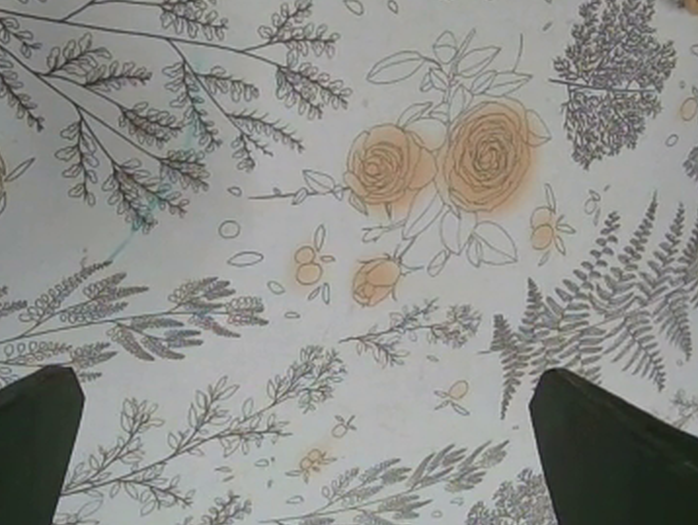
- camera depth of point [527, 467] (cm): 33
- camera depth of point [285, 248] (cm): 24
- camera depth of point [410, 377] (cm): 28
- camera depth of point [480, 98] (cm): 26
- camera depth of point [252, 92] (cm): 22
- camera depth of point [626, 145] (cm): 29
